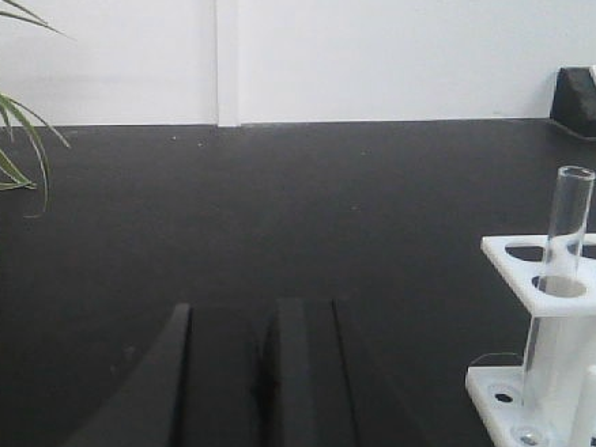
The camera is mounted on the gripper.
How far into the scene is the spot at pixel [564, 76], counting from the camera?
The depth is 88.7cm.
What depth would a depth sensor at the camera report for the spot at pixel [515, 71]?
It's 88.8cm away.
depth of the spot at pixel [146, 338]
The spot at pixel [146, 338] sits about 43.3cm away.
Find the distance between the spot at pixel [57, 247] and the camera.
Somewhere near 53.8cm.
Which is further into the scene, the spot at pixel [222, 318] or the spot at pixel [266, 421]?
The more distant is the spot at pixel [222, 318].
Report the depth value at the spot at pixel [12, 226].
Depth: 56.9cm.
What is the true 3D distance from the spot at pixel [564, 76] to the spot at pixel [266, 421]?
Roughly 89.6cm in a straight line.
